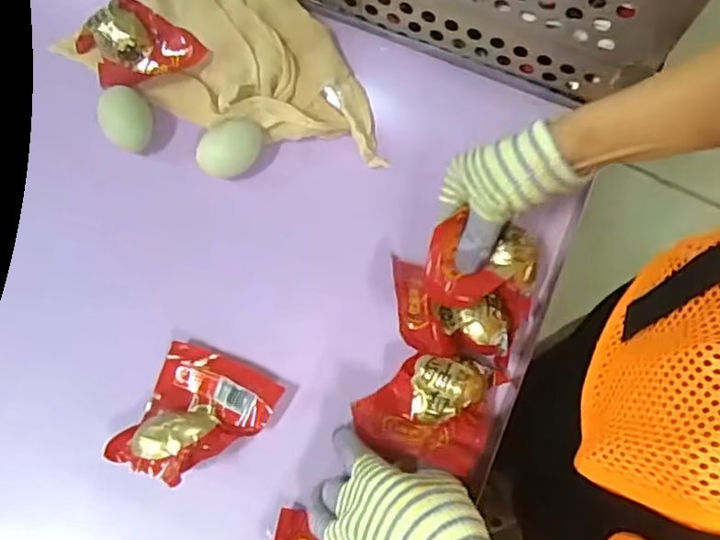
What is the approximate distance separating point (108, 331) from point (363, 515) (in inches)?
10.92

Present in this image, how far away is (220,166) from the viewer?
1.762ft

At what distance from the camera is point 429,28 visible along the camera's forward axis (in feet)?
1.81

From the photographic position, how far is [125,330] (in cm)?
53.4

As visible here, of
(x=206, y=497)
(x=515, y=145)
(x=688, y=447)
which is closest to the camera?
(x=688, y=447)

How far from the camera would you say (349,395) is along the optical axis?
49.8cm

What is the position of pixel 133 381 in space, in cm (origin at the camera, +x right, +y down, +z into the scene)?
(-18.3, 9.0, 51.3)

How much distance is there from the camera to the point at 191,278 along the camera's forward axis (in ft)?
1.77

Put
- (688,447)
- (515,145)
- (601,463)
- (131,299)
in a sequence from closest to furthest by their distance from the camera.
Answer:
(688,447), (601,463), (515,145), (131,299)

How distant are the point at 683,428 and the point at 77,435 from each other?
43.5 cm

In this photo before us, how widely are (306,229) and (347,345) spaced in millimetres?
108

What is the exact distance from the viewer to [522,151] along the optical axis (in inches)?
17.21

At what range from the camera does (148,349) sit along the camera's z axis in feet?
1.72

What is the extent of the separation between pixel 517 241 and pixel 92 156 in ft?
1.27

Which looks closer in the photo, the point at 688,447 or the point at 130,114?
the point at 688,447

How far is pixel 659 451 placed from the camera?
352mm

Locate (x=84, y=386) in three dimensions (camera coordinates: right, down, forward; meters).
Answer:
(-0.226, 0.095, 0.521)

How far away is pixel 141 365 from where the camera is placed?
1.699 feet

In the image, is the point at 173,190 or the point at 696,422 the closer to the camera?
the point at 696,422

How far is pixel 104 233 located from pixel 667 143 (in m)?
0.45

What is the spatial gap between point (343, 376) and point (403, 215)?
0.15 m

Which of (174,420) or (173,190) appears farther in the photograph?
(173,190)

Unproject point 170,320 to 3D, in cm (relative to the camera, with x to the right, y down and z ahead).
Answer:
(-15.7, 4.2, 52.7)
